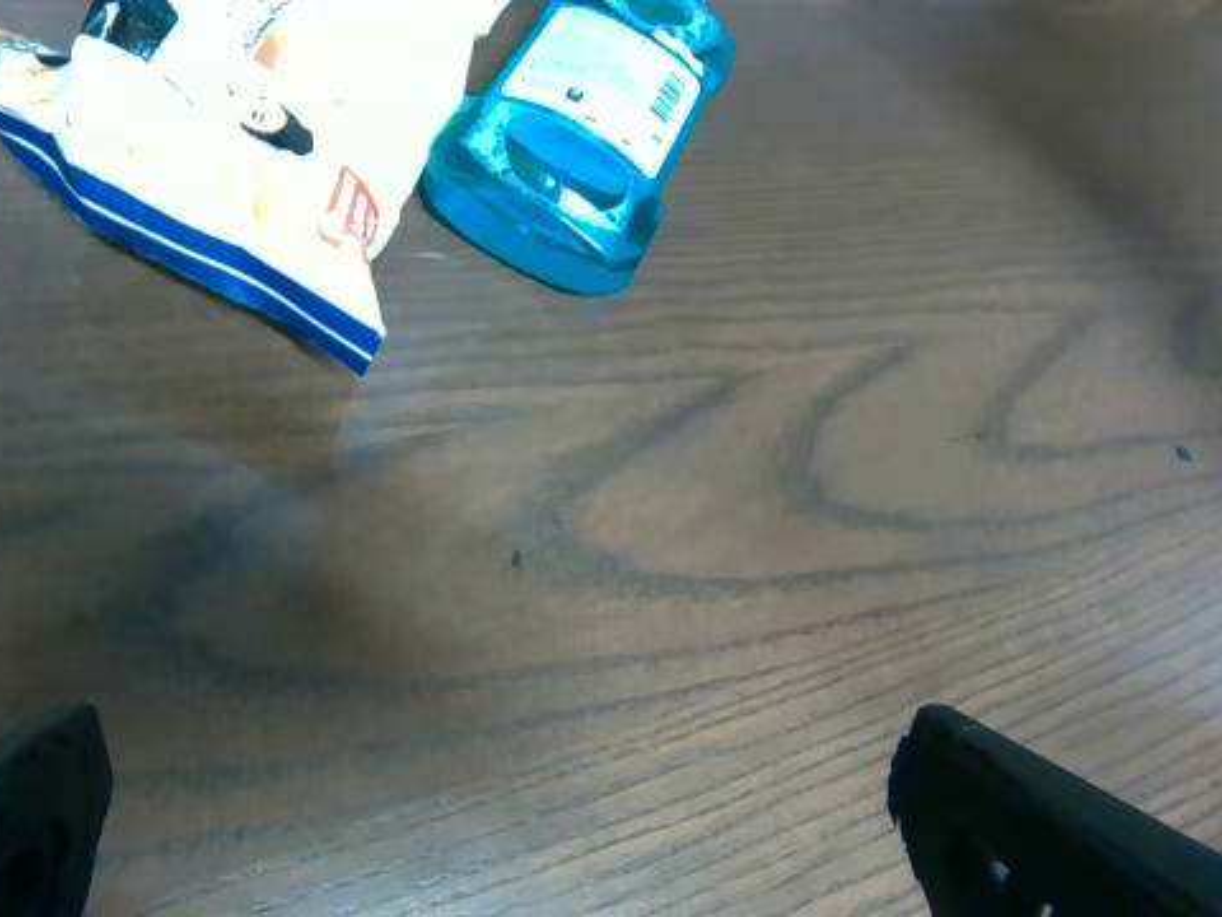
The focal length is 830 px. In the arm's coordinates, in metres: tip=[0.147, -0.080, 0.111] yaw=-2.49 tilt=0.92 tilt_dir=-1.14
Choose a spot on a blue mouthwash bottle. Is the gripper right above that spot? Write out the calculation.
Blue mouthwash bottle: at (556, 151)
Going straight down, the gripper lands at: (350, 800)
Gap right in the picture ≈ 0.043 m
Gap up in the picture ≈ 0.188 m
Picture right, in the arm's axes = (cos(yaw), sin(yaw)) = (cos(-2.49), sin(-2.49)) = (-0.795, -0.606)
Picture up, in the arm's axes = (-sin(yaw), cos(yaw)) = (0.606, -0.795)
Move = gap right × picture right + gap up × picture up = 0.043 × (-0.795, -0.606) + 0.188 × (0.606, -0.795) = (0.080, -0.176) m
New position = tip + move = (0.147, -0.080) + (0.080, -0.176) = (0.227, -0.256) m
Length of the move = √(0.080² + (-0.176)²) = 0.193 m
Lined up (within 0.02 m)? 0.193 ≥ 0.02, so no
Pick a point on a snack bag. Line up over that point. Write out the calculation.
Snack bag: at (227, 126)
Going straight down, the gripper lands at: (350, 800)
Gap right in the picture ≈ -0.052 m
Gap up in the picture ≈ 0.151 m
Picture right, in the arm's axes = (cos(yaw), sin(yaw)) = (cos(-2.49), sin(-2.49)) = (-0.795, -0.606)
Picture up, in the arm's axes = (-sin(yaw), cos(yaw)) = (0.606, -0.795)
Move = gap right × picture right + gap up × picture up = -0.052 × (-0.795, -0.606) + 0.151 × (0.606, -0.795) = (0.133, -0.089) m
New position = tip + move = (0.147, -0.080) + (0.133, -0.089) = (0.280, -0.169) m
Length of the move = √(0.133² + (-0.089)²) = 0.160 m
Lined up before moving (within 0.02 m)? 0.160 ≥ 0.02, so no
